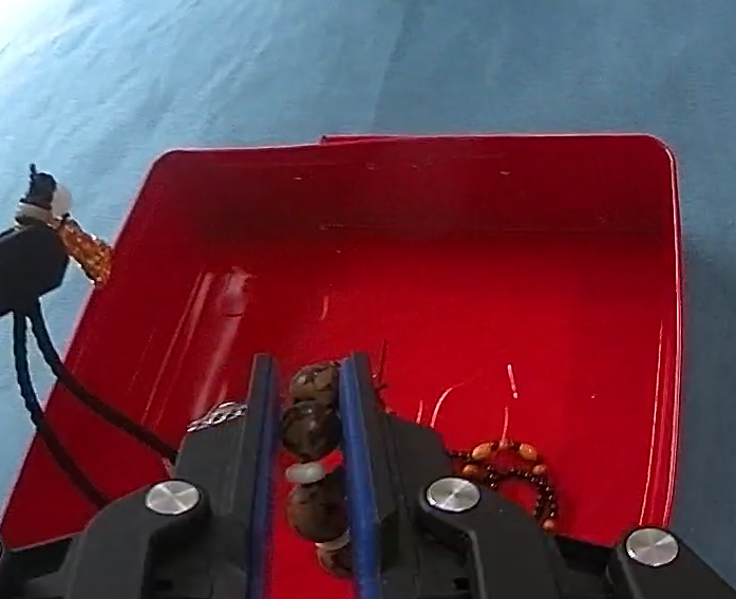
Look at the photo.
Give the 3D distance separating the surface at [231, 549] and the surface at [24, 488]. Just about 22.7 cm.
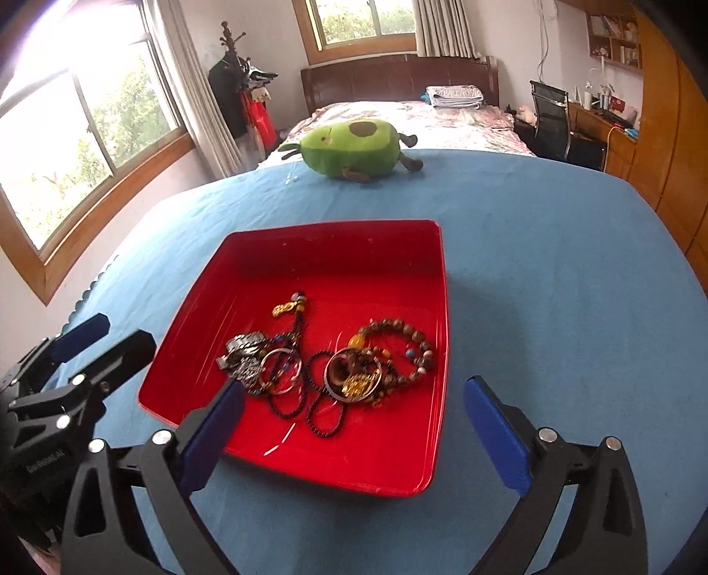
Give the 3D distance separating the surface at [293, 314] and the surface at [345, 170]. Just about 28.2 cm.
